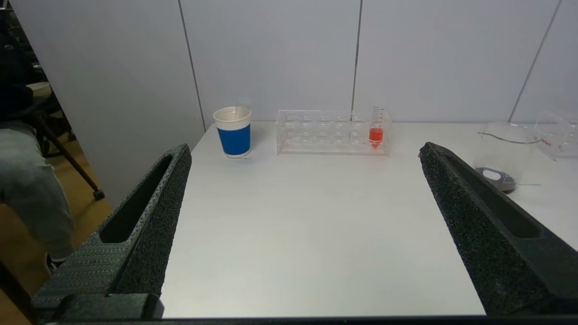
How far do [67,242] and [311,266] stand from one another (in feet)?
3.883

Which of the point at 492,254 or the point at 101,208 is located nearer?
the point at 492,254

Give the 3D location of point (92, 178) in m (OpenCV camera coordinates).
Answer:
(-1.206, 0.111, 1.803)

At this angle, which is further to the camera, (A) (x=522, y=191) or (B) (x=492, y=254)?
(A) (x=522, y=191)

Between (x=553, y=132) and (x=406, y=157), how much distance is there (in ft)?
0.995

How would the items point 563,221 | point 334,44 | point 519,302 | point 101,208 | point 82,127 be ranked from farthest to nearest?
point 101,208, point 82,127, point 334,44, point 563,221, point 519,302

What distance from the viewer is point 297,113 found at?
2.436ft

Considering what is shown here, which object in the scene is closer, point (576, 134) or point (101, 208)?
point (576, 134)

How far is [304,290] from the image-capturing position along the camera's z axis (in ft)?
1.204

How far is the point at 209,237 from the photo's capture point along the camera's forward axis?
17.69 inches

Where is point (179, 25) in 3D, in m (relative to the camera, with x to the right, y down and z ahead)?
(-0.252, -0.321, 0.686)

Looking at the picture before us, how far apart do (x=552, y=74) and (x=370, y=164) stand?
1.551 ft

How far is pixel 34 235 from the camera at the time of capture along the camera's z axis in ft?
3.614

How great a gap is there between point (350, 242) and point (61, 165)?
7.242ft

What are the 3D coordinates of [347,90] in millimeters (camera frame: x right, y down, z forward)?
(151, -173, 723)

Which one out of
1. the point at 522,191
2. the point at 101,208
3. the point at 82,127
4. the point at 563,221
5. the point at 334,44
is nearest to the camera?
the point at 563,221

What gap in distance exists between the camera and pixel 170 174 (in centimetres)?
9.8

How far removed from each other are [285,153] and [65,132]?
2.212m

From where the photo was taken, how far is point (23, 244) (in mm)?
1397

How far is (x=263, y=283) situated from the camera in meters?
0.378

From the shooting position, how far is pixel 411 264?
0.393 m

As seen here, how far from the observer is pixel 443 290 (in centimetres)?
35.9

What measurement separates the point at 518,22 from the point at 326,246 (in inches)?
24.16
